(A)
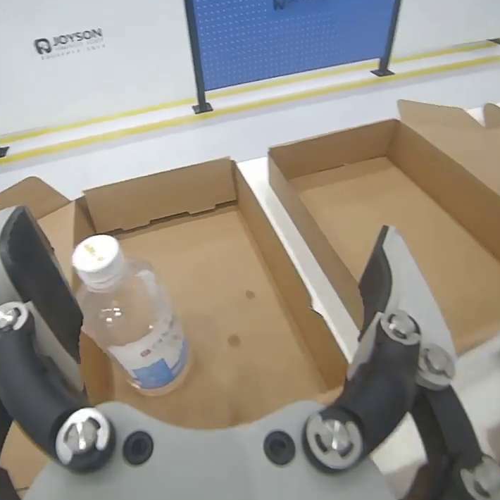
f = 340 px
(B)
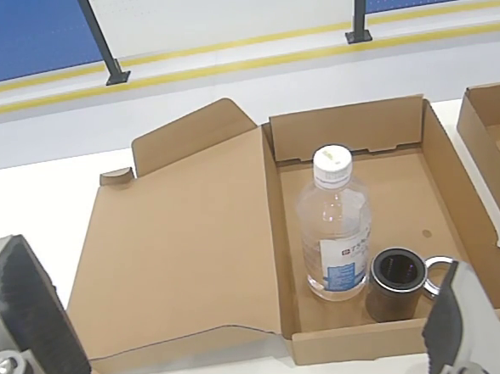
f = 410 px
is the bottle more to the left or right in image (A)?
left
